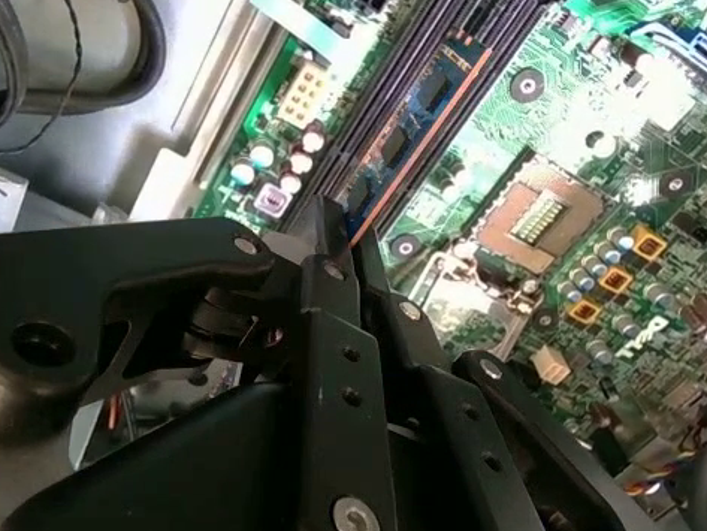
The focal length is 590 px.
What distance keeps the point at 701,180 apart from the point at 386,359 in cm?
18.3

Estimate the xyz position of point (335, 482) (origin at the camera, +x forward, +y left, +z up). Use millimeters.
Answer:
(66, 2, -24)

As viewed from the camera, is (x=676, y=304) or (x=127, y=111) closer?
(x=127, y=111)

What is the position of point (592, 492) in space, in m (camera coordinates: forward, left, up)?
(0.095, -0.037, -0.035)

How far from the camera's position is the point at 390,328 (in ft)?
0.39

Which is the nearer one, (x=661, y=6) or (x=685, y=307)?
(x=661, y=6)

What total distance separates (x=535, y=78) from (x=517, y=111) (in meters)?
0.01

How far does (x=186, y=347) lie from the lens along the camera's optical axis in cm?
10.5

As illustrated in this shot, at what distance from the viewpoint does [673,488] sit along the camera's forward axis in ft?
0.81

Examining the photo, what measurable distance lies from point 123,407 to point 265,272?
5.79 inches

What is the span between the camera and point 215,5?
198mm

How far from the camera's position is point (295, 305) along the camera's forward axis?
11.1cm

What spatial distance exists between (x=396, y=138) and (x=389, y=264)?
0.06 metres

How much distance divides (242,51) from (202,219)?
113 mm

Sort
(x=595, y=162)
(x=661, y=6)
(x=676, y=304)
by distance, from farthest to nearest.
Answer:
(x=676, y=304)
(x=595, y=162)
(x=661, y=6)

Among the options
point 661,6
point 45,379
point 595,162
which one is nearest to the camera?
point 45,379

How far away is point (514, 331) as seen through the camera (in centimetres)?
25.8

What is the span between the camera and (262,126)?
206mm

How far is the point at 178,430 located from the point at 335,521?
2.3 centimetres

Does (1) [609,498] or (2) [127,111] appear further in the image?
(2) [127,111]

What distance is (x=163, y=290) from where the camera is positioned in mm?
93

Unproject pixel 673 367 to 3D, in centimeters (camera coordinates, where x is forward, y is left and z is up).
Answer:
(28.8, -15.0, -4.8)

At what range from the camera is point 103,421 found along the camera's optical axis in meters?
0.22
